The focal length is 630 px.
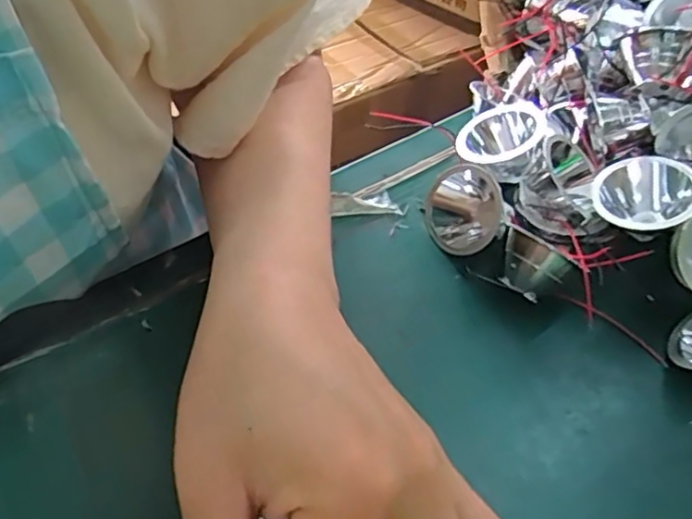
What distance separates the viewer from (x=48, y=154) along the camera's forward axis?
0.192 m

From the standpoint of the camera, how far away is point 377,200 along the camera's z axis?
13.58 inches

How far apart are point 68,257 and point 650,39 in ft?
0.938

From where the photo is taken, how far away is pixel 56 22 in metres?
0.170

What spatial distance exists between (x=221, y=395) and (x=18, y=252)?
0.306 ft

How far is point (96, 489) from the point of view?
0.231m

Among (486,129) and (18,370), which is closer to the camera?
(18,370)

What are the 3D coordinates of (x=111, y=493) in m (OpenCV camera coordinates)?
(-0.085, 0.083, 0.231)

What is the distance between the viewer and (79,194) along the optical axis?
0.691 feet

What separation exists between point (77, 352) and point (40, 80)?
130 millimetres

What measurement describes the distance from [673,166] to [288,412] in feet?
0.752

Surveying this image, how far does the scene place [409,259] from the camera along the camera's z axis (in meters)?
0.329

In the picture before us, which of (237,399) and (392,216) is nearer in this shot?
(237,399)

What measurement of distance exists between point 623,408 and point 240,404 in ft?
0.649

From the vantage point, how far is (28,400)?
0.247m

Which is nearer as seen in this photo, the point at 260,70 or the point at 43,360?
the point at 260,70

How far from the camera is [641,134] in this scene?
33.2 centimetres

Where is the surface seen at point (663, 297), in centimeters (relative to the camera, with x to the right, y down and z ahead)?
(14.1, 1.5, 31.0)

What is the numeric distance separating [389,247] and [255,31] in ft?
0.478

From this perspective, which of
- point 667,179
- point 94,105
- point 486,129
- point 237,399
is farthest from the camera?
point 486,129

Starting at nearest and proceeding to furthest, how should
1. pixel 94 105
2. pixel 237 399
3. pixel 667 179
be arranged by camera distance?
pixel 237 399, pixel 94 105, pixel 667 179

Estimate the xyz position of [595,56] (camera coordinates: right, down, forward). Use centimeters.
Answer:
(13.5, -11.2, 35.6)

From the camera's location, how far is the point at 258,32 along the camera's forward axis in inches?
8.70
